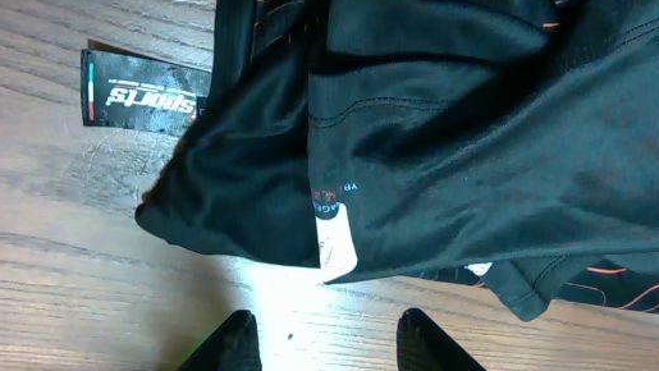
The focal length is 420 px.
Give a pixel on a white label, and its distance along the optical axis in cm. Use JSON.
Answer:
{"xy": [337, 233], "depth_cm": 17.9}

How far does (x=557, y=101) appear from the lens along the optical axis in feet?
0.502

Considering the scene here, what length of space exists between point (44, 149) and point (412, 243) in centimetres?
16.1

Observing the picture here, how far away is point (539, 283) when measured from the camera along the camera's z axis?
0.752 feet

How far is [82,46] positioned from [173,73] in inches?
1.28

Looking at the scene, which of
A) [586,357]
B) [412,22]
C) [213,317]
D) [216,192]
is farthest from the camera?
[586,357]

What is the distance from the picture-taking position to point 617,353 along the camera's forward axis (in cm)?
29.4

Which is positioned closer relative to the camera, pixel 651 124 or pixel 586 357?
pixel 651 124

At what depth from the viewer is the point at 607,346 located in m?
0.288

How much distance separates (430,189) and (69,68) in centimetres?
14.8

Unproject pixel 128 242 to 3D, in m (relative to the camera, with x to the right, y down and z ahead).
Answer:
(-0.096, 0.027, 0.198)

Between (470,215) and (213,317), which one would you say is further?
(213,317)

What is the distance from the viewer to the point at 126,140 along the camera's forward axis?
0.172 metres

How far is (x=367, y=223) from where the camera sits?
0.588 ft

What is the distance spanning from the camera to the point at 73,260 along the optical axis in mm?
200

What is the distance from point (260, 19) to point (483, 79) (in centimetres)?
8.6

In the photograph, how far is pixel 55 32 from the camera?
0.147 metres

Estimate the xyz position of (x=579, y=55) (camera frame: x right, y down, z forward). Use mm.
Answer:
(88, -46, 145)
